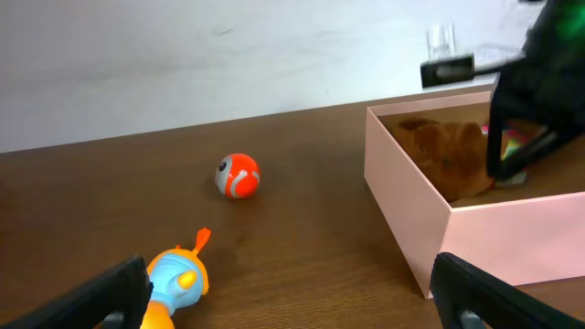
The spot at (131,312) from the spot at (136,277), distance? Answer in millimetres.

9

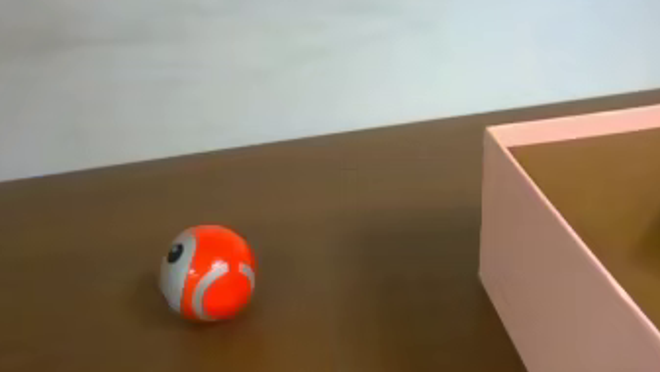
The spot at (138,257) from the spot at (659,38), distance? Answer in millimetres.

533

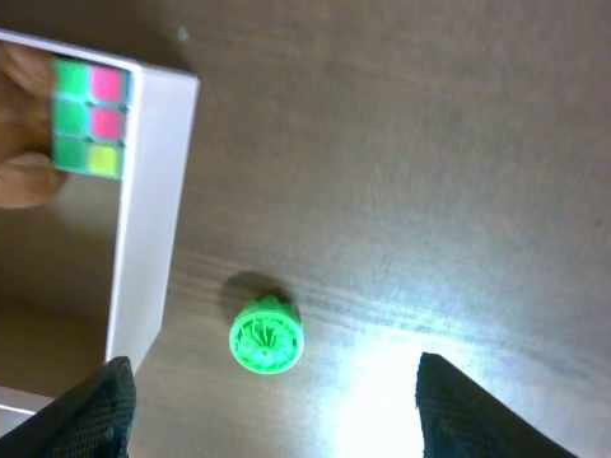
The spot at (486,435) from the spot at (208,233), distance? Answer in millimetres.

241

